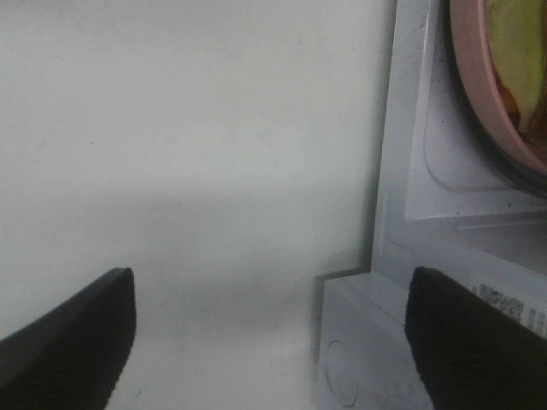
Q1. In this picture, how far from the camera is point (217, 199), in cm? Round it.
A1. The distance between the lens and point (217, 199) is 26 centimetres.

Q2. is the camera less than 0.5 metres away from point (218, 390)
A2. yep

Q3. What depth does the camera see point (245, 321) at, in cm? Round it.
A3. The z-distance from the camera to point (245, 321) is 28 centimetres.

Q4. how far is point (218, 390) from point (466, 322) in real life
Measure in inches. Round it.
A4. Measured in 3D, the distance from point (466, 322) to point (218, 390) is 9 inches.

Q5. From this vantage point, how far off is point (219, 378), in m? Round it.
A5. Point (219, 378) is at a depth of 0.28 metres.

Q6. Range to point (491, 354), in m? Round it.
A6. The estimated depth of point (491, 354) from the camera is 0.08 metres.

